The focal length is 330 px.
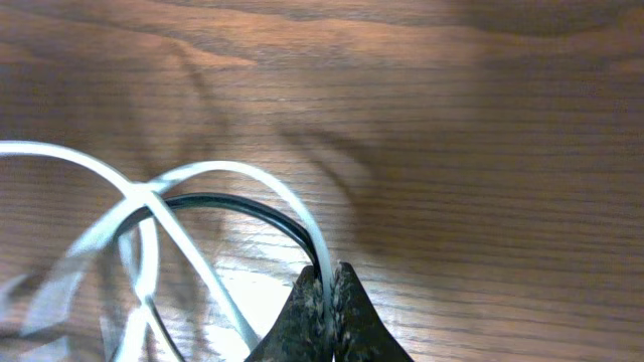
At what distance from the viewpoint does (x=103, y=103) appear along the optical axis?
15.3 cm

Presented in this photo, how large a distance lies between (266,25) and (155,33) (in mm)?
53

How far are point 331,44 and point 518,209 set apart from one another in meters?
0.100

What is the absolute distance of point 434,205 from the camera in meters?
0.130

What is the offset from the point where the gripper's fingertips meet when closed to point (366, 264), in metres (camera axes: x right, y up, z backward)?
(0.020, 0.000, -0.039)

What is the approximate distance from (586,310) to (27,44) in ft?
0.894

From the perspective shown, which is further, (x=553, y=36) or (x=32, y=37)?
(x=32, y=37)

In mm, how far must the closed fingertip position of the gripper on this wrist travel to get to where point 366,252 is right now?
44

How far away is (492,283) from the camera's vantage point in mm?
126

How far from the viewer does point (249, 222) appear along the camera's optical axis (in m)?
0.141

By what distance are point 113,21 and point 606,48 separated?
20.9 cm

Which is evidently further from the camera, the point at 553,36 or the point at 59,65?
the point at 59,65

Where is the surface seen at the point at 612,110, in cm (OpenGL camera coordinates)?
(11.0, 2.6, -12.1)

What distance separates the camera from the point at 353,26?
0.447ft

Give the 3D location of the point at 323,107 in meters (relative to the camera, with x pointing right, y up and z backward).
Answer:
(0.002, 0.030, -0.137)

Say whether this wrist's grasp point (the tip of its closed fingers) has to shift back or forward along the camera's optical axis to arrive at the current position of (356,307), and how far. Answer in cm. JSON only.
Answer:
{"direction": "back", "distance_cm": 2.8}

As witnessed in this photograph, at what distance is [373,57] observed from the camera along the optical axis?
0.442 ft

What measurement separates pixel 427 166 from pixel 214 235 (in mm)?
95

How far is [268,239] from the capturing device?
140mm

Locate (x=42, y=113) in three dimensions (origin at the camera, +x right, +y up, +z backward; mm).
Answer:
(-135, 32, -158)

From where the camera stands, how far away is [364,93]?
13.5 centimetres

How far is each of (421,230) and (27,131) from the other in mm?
191

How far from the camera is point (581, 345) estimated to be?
12.1cm

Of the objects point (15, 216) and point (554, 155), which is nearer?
point (554, 155)

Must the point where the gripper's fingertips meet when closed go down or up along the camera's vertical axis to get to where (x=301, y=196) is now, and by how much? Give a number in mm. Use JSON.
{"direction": "up", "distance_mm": 28}
